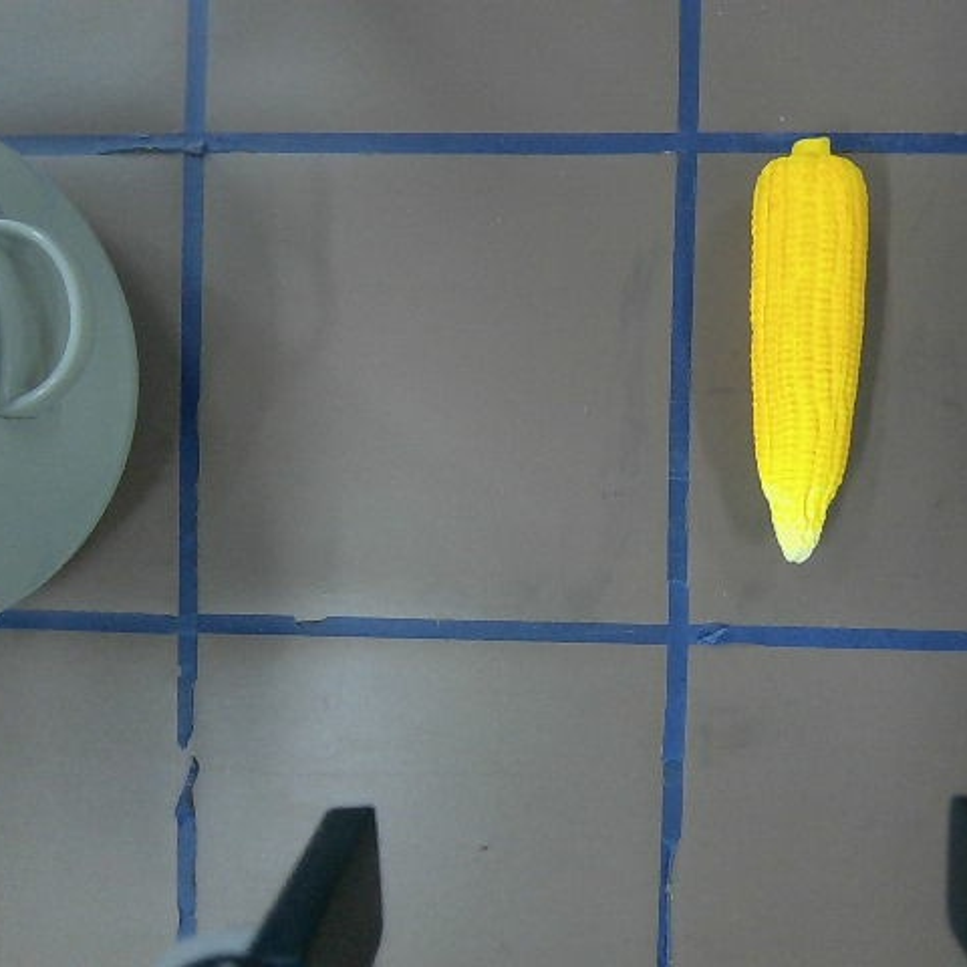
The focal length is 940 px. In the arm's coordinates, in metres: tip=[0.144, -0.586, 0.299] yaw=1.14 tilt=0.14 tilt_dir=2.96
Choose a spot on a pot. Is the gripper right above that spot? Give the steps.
Pot: pixel (35, 323)
Going straight down, the gripper lands at: (641, 626)
Gap right in the image ≈ -0.227 m
Gap up in the image ≈ 0.131 m
Image right, in the arm's axes = (cos(yaw), sin(yaw)) = (cos(1.14), sin(1.14)) = (0.418, 0.909)
Image up, in the arm's axes = (-sin(yaw), cos(yaw)) = (-0.909, 0.418)
Move = gap right × image right + gap up × image up = -0.227 × (0.418, 0.909) + 0.131 × (-0.909, 0.418) = (-0.214, -0.152) m
Goal = tip + move = (0.144, -0.586) + (-0.214, -0.152) = (-0.070, -0.738) m
Distance to move = √((-0.214)² + (-0.152)²) = 0.262 m
Lined up (within 0.02 m)? 0.262 ≥ 0.02, so no
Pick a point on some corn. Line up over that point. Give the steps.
Corn: pixel (810, 192)
Going straight down, the gripper lands at: (641, 626)
Gap right in the image ≈ 0.077 m
Gap up in the image ≈ 0.192 m
Image right, in the arm's axes = (cos(yaw), sin(yaw)) = (cos(1.14), sin(1.14)) = (0.418, 0.909)
Image up, in the arm's axes = (-sin(yaw), cos(yaw)) = (-0.909, 0.418)
Move = gap right × image right + gap up × image up = 0.077 × (0.418, 0.909) + 0.192 × (-0.909, 0.418) = (-0.142, 0.150) m
Goal = tip + move = (0.144, -0.586) + (-0.142, 0.150) = (0.002, -0.436) m
Distance to move = √((-0.142)² + 0.150²) = 0.207 m
Lined up before the move (within 0.02 m)? 0.207 ≥ 0.02, so no
